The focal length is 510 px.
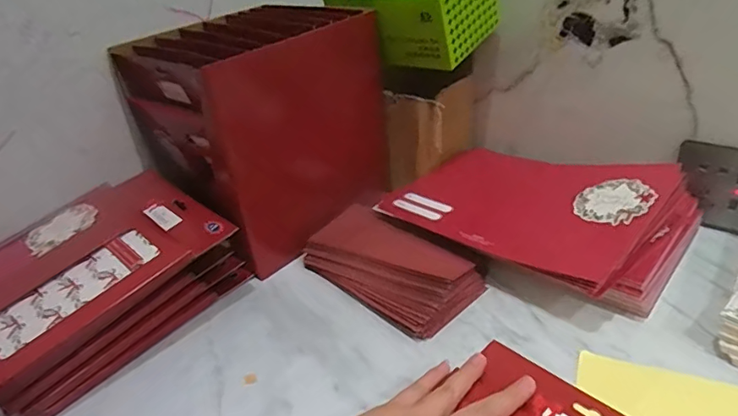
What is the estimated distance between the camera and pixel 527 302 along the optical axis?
0.500m

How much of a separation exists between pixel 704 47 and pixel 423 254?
1.110 ft

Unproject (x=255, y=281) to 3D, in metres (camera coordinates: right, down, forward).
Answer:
(-0.126, 0.082, 0.562)

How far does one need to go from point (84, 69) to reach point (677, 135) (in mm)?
651

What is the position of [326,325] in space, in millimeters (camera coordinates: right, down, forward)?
(-42, 116, 498)

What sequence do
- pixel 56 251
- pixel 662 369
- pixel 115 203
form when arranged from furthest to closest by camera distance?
pixel 115 203
pixel 56 251
pixel 662 369

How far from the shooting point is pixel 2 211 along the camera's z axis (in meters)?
0.540

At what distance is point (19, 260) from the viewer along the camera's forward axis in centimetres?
48.1

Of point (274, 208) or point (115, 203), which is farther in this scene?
point (274, 208)

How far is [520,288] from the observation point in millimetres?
513

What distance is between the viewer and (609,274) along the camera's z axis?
16.70 inches

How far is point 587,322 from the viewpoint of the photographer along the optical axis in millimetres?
467

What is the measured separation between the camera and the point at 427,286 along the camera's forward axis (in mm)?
487

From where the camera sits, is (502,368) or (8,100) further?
(8,100)

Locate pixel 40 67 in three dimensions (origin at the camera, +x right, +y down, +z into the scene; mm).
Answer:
(-349, -149, 527)

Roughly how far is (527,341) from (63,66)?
55.2cm

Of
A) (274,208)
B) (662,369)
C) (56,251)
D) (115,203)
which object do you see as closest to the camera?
(662,369)

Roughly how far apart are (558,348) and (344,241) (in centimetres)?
24.4

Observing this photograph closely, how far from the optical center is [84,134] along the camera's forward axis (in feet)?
1.870

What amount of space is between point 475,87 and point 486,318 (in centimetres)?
33.4

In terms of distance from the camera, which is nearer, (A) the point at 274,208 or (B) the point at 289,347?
(B) the point at 289,347

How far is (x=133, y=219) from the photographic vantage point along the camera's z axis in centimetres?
52.0

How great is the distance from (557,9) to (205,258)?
1.527 ft
